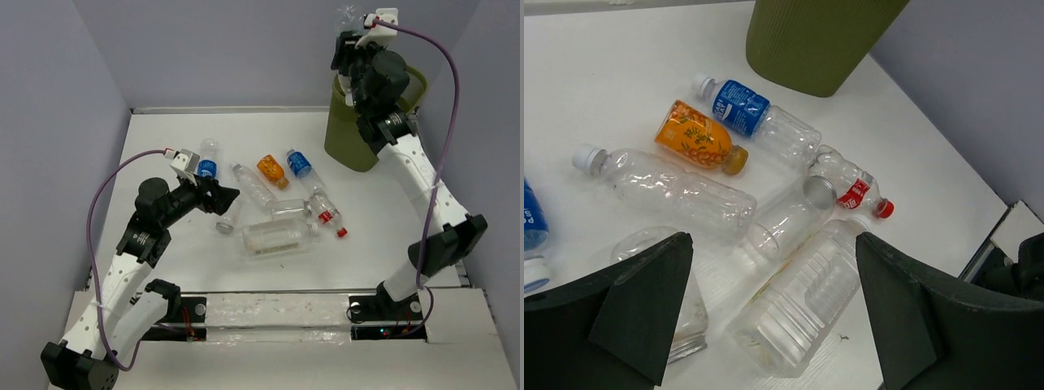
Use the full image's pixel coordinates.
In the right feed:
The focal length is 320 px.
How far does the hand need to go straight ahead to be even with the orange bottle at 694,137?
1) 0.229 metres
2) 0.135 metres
1
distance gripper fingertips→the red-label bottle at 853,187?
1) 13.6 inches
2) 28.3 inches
1
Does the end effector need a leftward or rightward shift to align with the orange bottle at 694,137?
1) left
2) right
1
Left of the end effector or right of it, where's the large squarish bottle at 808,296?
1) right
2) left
1
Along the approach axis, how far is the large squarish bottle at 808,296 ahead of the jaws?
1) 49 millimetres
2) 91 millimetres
1
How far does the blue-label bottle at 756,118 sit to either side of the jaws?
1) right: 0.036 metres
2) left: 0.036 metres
2
